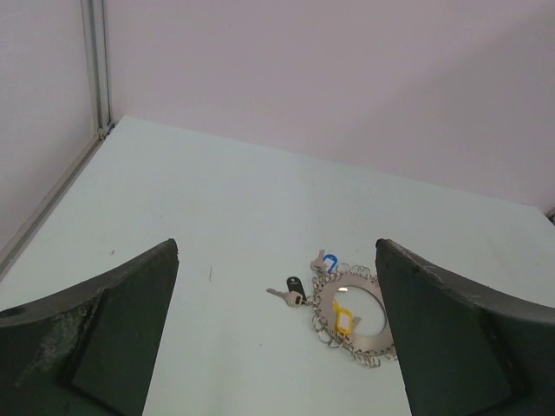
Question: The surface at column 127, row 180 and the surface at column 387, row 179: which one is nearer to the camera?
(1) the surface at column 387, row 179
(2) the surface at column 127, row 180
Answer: (2) the surface at column 127, row 180

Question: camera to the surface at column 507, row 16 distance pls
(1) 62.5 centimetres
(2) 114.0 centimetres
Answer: (1) 62.5 centimetres

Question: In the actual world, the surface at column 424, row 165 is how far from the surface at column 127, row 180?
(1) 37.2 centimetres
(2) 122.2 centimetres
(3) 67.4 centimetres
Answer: (3) 67.4 centimetres

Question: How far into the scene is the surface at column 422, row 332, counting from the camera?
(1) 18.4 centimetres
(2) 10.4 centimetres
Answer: (2) 10.4 centimetres

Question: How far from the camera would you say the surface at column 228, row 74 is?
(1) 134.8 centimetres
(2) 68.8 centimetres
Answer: (2) 68.8 centimetres

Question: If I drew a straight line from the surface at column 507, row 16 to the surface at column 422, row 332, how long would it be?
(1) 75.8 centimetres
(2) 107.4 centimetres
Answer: (1) 75.8 centimetres

